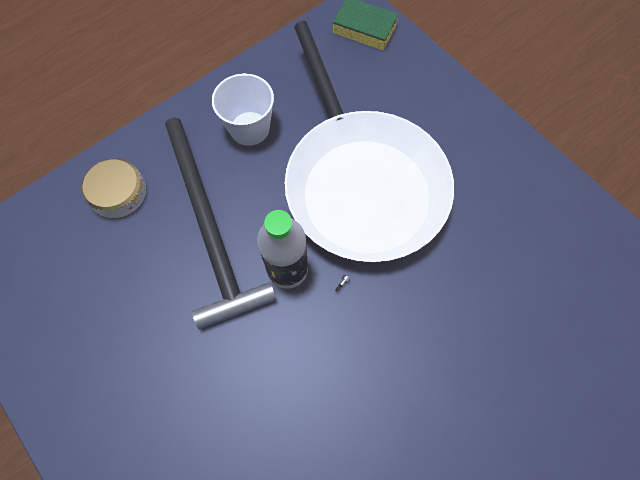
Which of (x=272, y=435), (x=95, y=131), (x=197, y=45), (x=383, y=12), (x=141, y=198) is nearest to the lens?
(x=272, y=435)

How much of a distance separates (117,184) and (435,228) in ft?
1.497

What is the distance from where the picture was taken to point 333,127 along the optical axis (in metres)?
0.746

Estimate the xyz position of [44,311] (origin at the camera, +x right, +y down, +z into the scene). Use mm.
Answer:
(-379, 98, 679)

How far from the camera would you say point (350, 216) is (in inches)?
28.56

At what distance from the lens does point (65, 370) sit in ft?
2.133

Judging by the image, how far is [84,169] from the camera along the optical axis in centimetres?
76.0

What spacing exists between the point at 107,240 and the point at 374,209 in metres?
0.392

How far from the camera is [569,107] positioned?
5.003 feet

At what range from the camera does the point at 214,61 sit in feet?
5.223

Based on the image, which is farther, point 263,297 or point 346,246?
point 346,246

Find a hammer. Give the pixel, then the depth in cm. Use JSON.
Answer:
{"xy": [213, 242], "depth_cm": 68.8}

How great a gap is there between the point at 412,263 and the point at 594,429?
12.11 inches

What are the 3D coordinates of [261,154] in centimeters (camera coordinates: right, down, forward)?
(-9.1, -13.3, 76.9)

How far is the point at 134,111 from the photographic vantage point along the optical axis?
4.996 ft

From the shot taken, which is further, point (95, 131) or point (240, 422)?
point (95, 131)

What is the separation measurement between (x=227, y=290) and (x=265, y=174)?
0.196 meters

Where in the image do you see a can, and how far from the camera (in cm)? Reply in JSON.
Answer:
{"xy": [113, 188], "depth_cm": 70.8}

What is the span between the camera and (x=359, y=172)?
752 millimetres
